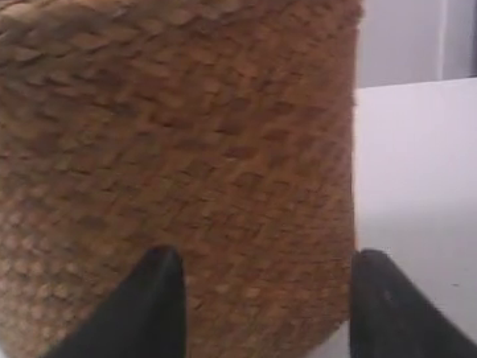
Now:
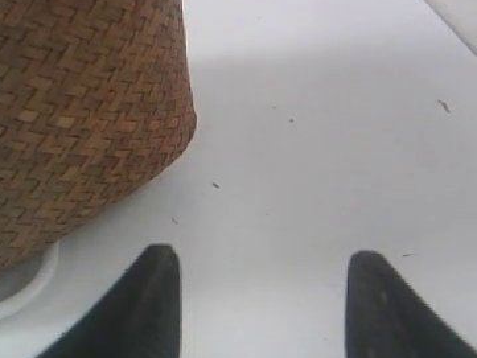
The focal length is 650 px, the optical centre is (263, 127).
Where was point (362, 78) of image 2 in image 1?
out of view
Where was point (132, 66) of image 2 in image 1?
[312, 240]
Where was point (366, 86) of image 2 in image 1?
out of view
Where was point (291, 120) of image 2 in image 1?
[456, 284]
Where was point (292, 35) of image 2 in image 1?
[452, 191]
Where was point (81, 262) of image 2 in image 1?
out of view
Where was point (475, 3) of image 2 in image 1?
out of view
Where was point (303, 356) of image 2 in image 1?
out of view
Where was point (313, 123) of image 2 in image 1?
out of view
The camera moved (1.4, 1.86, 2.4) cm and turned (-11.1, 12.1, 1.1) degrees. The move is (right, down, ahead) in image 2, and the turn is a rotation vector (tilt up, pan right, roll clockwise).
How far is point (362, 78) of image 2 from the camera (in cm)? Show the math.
Same point in image 1: out of view, so can't triangulate
Depth ≈ 45.6 cm
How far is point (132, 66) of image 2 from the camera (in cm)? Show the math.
Same point in image 1: (312, 240)
Lens distortion: small
Without the rotation = (312, 240) rotated by (11.1, -12.1, -1.1) degrees = (175, 113)
Disparity in y = 113 - 66 = 47 px
Pixels from centre = 113 - 127 = -14 px
Depth = (focal length * move down - pixels from centre * move ahead) / disparity = (650 * 1.86 - (-14) * 2.4) / 47 = (1209 - (-33.6)) / 47 = 1242.6 / 47 = 26.4 cm
